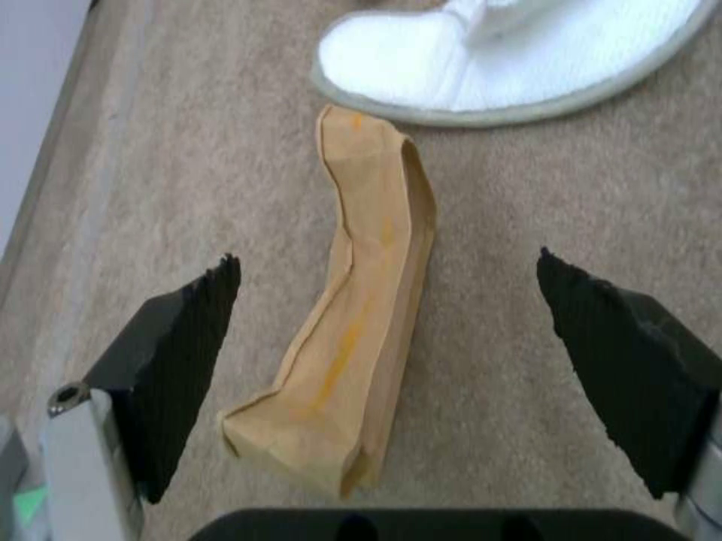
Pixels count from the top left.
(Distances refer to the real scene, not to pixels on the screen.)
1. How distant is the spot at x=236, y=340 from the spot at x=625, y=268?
27.4cm
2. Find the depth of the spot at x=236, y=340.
30.8cm
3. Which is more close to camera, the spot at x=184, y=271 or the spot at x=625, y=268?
The spot at x=625, y=268
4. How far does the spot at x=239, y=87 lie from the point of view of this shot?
43.3cm
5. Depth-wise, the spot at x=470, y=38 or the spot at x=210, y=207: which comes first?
The spot at x=470, y=38
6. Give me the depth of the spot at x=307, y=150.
33.9cm
